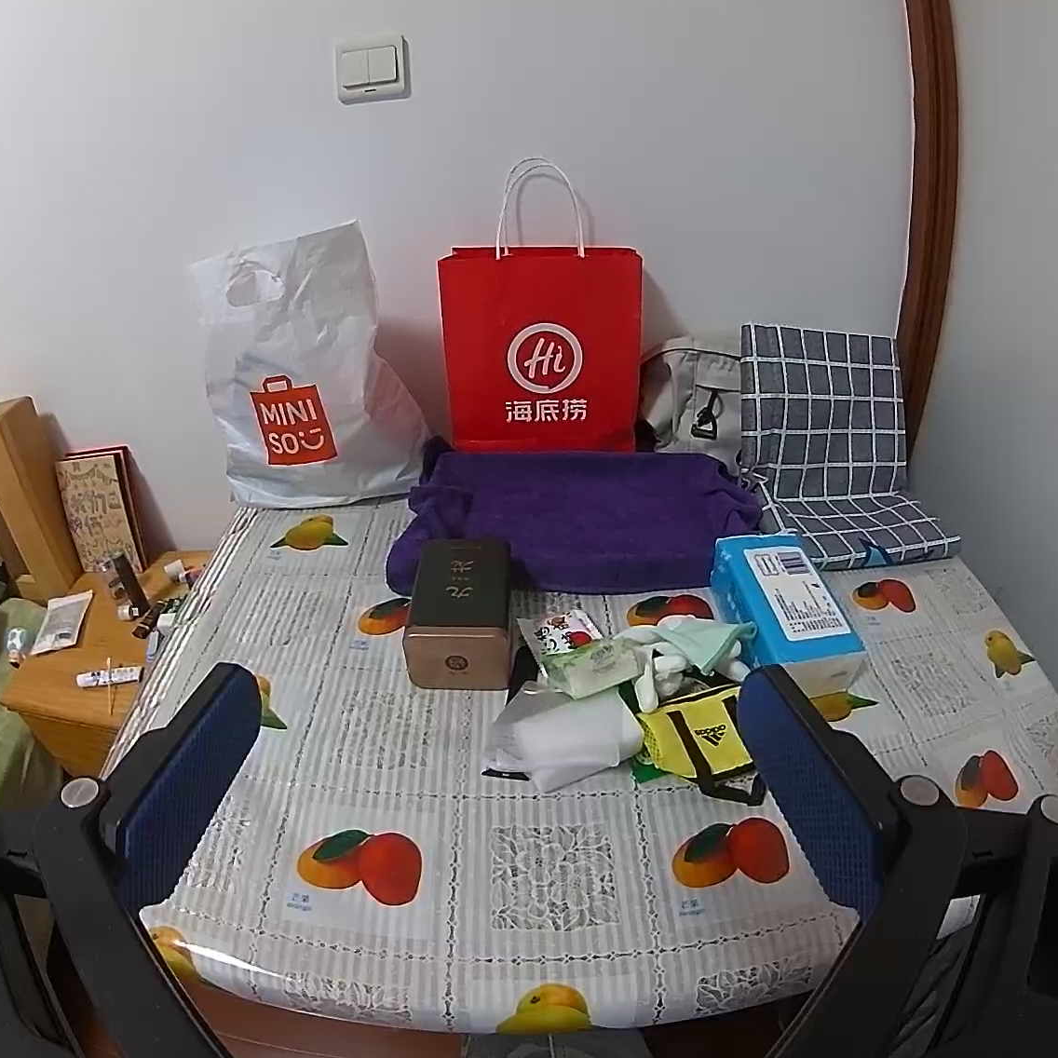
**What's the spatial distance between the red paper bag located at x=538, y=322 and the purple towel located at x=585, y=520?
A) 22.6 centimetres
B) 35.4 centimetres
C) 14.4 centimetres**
A

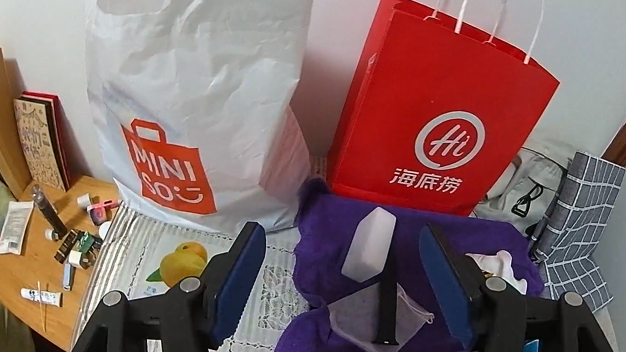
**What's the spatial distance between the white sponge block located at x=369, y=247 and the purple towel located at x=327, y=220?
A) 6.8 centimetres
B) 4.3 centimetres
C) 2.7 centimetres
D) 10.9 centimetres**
A

